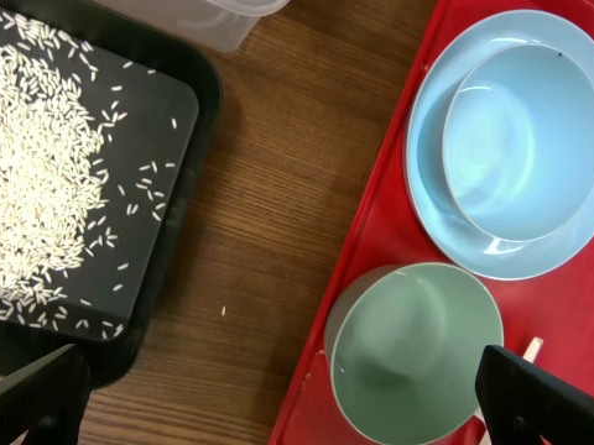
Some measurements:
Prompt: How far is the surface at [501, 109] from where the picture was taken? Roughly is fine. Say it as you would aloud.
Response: eleven inches

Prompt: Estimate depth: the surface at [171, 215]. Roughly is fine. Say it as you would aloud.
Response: nine inches

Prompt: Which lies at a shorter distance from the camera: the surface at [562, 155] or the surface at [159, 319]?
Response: the surface at [159, 319]

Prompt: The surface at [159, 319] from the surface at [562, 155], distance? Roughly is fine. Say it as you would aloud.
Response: twelve inches

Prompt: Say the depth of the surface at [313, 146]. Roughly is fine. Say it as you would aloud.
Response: ten inches

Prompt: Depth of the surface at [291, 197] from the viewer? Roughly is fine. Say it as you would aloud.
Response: ten inches

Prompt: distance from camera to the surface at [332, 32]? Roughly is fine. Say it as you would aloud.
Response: ten inches

